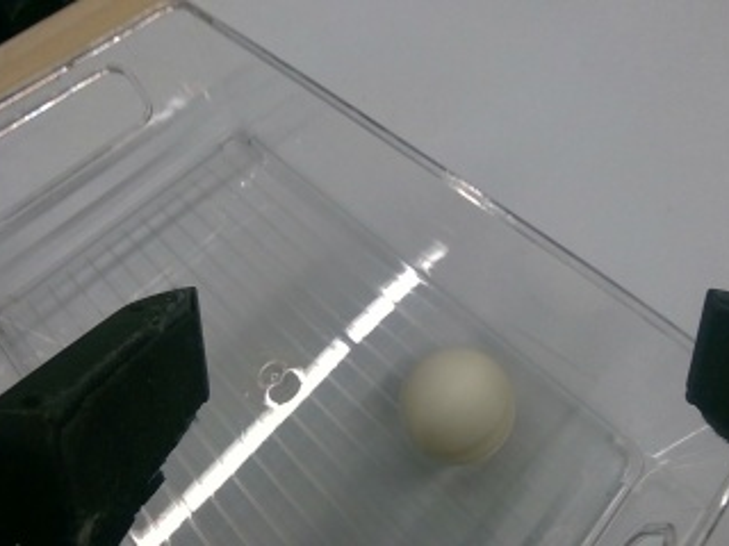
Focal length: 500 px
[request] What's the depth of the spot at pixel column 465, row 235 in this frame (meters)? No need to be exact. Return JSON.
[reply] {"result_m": 0.24}
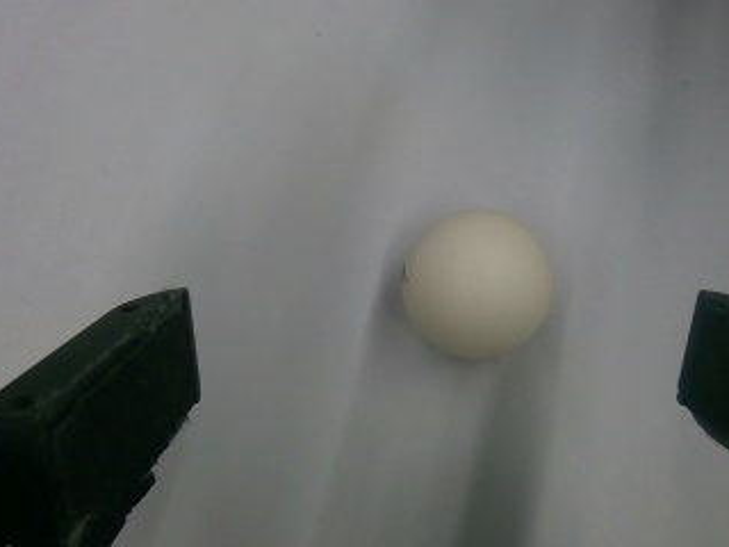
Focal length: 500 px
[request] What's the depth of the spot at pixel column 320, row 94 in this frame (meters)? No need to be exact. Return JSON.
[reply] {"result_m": 0.19}
